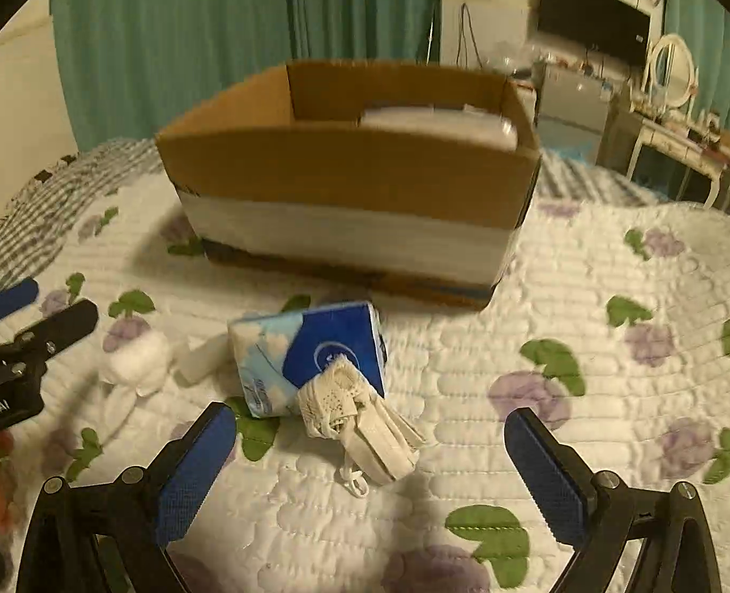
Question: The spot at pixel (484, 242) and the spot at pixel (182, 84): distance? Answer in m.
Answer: around 1.411 meters

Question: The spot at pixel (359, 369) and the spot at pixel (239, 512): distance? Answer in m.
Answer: around 0.089 meters

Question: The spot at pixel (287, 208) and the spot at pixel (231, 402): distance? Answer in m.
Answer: around 0.109 meters

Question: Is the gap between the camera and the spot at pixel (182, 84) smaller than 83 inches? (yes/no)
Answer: yes

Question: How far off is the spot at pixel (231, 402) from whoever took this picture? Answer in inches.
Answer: around 6.4 inches

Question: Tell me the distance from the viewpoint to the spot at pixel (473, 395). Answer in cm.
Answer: around 16.2 centimeters

